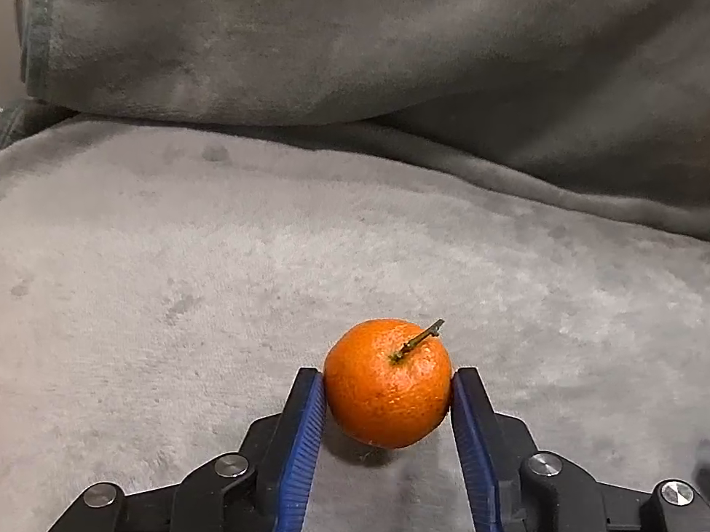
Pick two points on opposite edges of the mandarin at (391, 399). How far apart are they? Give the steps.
Real size: about 3.6 cm
Opposite edges: (379, 319), (399, 449)
Size in pixels = sqrt((399 - 379)^2 + (449 - 319)^2) = 132 px
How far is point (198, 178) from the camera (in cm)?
19.2
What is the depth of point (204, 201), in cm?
18.4
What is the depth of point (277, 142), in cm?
22.3
